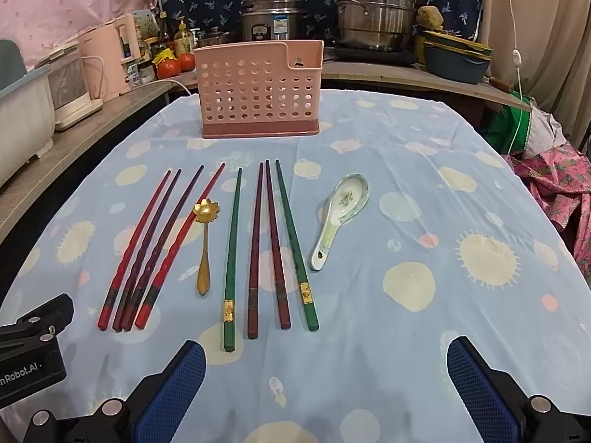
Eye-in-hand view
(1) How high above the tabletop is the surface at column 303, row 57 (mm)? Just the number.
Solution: 111
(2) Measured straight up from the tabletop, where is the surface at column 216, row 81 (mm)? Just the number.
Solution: 92
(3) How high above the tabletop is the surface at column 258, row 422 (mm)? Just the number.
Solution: 0
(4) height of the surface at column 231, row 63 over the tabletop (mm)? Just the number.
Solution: 118
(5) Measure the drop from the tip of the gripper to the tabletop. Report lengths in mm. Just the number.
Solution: 65
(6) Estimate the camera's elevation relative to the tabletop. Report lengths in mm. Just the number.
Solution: 185
